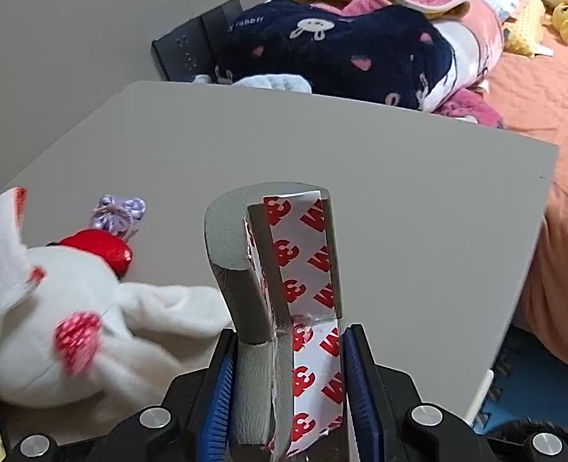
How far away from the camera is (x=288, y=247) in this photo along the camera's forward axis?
10.7 cm

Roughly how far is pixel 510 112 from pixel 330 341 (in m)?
0.786

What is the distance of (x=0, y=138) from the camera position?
38.0 centimetres

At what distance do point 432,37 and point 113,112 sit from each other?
0.391 meters

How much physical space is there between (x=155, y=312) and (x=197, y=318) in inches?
0.75

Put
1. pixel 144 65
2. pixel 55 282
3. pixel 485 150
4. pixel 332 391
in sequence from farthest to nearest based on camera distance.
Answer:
pixel 144 65 > pixel 485 150 > pixel 55 282 > pixel 332 391

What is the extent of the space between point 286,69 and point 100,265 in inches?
13.77

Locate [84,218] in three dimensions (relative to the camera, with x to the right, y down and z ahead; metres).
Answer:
(-0.159, -0.010, 0.296)

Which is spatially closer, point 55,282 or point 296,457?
point 296,457

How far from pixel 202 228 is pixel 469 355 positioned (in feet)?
0.558

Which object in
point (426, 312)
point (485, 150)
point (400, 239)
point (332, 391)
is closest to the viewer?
point (332, 391)

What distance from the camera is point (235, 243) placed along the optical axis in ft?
0.310

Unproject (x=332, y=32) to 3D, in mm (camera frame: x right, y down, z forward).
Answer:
(56, -230, 430)

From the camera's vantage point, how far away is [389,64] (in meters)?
0.400

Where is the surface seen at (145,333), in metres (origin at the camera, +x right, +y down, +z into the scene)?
(-0.064, 0.046, 0.174)

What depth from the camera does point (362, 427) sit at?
8.0 cm

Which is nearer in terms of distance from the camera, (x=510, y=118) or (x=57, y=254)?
(x=57, y=254)

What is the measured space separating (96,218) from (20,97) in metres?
0.262

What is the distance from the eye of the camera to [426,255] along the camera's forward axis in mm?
194

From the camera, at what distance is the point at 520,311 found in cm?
68.9

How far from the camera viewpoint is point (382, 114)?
0.289 m

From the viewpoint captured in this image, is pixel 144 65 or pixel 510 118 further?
pixel 510 118

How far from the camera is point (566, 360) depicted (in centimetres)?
65.3
